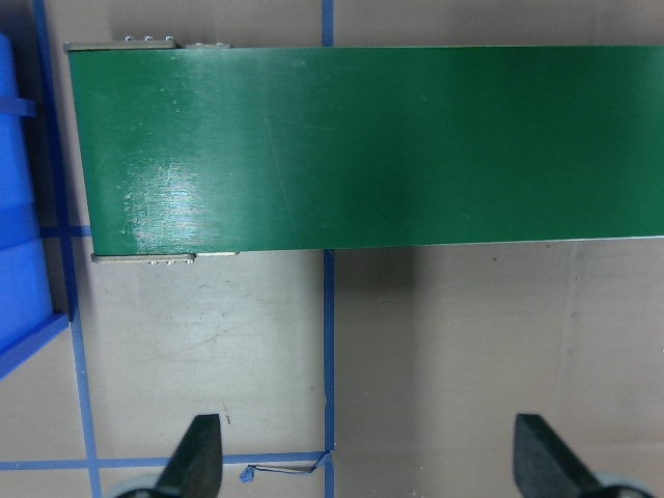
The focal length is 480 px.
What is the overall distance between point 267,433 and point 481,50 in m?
0.402

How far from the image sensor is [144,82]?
0.350 m

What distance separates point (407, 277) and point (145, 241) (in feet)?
0.778

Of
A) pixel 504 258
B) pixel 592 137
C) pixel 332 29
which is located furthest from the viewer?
pixel 504 258

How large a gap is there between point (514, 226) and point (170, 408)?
366 mm

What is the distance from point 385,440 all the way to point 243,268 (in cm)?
23.2

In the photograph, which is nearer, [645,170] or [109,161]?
[109,161]

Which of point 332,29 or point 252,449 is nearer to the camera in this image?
point 332,29

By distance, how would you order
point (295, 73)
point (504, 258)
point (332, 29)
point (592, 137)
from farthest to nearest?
point (504, 258) > point (332, 29) > point (592, 137) > point (295, 73)

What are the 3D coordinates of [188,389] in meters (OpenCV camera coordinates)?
(-0.145, 0.137, 0.475)

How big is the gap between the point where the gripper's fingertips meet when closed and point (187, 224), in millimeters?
259

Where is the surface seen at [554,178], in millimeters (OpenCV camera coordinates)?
(174, -57, 382)

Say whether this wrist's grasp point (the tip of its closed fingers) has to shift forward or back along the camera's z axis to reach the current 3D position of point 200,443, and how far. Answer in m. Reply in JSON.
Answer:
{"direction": "back", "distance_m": 0.034}

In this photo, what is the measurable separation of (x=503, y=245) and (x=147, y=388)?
1.225ft

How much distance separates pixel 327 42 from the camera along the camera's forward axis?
1.360ft

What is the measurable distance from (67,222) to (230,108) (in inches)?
7.80

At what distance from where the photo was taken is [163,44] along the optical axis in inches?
13.53

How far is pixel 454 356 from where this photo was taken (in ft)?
1.589

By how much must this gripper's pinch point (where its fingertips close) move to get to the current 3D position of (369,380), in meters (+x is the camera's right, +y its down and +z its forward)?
(0.023, 0.073, 0.324)

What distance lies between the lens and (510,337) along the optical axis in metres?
0.484

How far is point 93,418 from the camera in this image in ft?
1.561

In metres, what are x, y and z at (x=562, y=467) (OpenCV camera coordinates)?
(0.054, 0.052, 0.115)

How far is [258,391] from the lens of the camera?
0.480 metres

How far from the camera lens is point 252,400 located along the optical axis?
48.2cm

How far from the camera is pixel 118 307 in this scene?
454mm

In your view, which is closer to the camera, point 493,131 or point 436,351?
point 493,131

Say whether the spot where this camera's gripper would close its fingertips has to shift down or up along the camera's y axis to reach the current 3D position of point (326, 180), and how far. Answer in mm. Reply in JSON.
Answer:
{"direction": "up", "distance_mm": 112}
